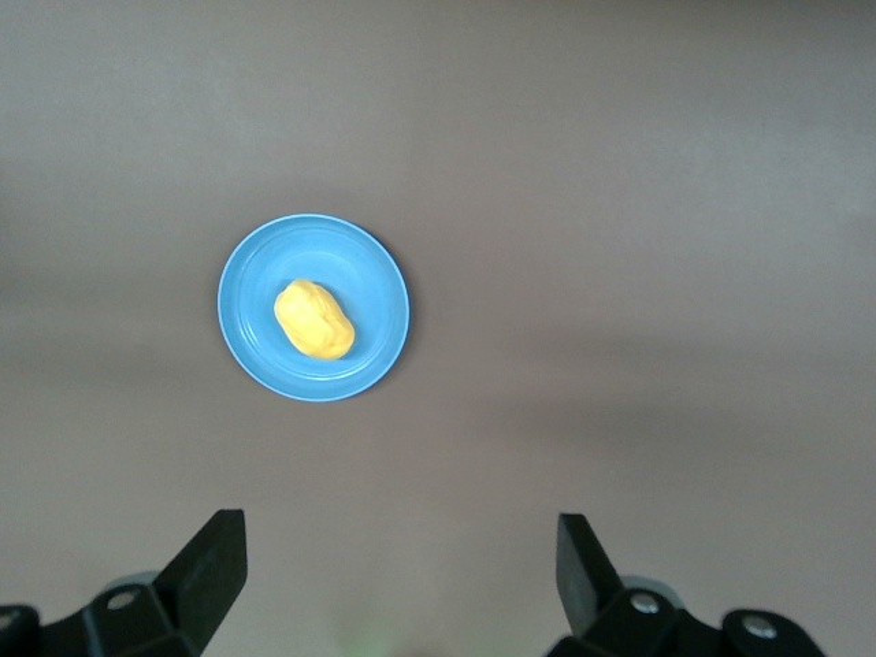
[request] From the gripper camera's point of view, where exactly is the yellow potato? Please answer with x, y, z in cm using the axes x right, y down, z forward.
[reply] (-13.0, -1.6, 51.8)
